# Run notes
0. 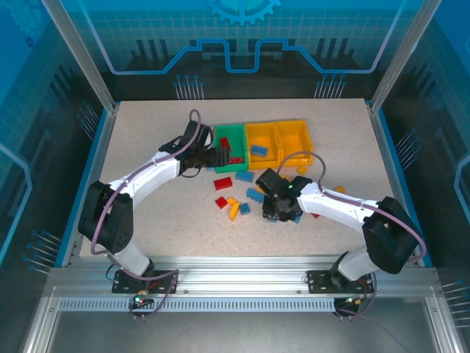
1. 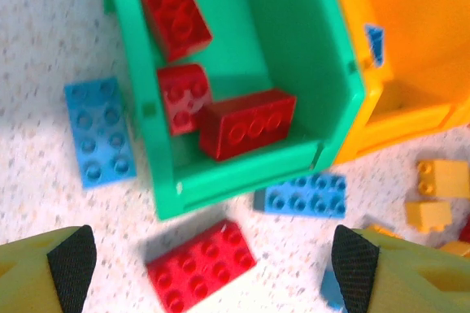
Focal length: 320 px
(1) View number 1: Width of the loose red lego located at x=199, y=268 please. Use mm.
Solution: ~34mm.
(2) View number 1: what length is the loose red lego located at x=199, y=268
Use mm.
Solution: ~63mm.
